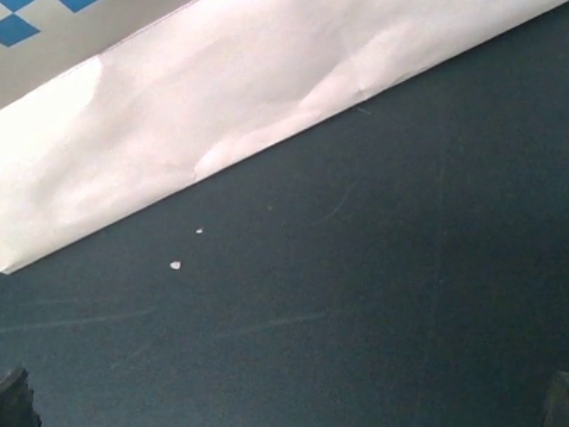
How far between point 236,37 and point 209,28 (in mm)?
10

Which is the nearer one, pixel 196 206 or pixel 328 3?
pixel 328 3

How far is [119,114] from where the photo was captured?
201mm

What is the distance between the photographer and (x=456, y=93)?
21.8 centimetres

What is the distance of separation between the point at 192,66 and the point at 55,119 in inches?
2.08

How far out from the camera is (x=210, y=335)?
8.42 inches

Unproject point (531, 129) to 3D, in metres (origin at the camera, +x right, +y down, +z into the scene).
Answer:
(0.092, -0.031, 0.204)

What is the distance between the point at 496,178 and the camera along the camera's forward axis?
20.1 centimetres

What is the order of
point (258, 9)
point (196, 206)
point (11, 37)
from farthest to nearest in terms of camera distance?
point (196, 206) > point (258, 9) > point (11, 37)

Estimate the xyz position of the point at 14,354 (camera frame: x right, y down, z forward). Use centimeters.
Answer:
(-12.0, 6.3, 23.9)

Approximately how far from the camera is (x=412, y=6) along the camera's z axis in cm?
19.9

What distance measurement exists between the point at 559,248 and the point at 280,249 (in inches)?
3.93

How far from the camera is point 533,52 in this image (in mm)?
215

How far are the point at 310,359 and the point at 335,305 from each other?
0.021 meters

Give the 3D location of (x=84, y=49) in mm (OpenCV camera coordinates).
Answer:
(-64, -53, 174)

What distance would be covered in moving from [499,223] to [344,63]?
0.272ft

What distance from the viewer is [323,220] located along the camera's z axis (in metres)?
0.217

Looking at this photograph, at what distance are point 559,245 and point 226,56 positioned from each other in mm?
132

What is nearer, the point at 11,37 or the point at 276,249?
the point at 11,37

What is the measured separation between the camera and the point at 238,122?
0.221 metres

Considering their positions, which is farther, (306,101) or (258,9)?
(306,101)

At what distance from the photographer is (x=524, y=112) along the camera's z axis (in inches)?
8.14

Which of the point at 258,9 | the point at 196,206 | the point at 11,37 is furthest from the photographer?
the point at 196,206
